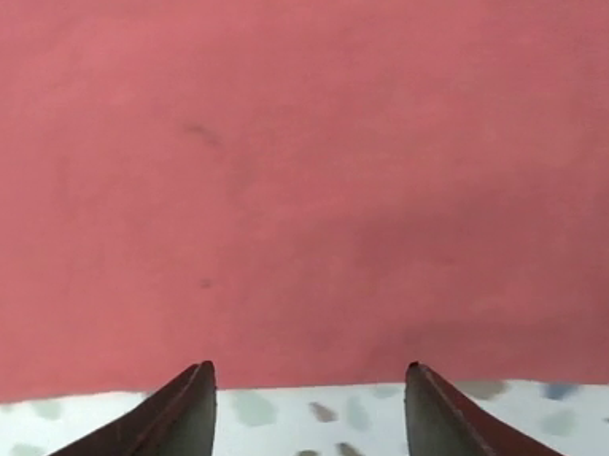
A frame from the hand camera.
> How far ahead of your fingertips is the red cloth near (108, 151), counting only the way the gripper faces in centimetres? Just the number.
10.6
> If you want to line up with the red cloth, is it a left or a right move?
left
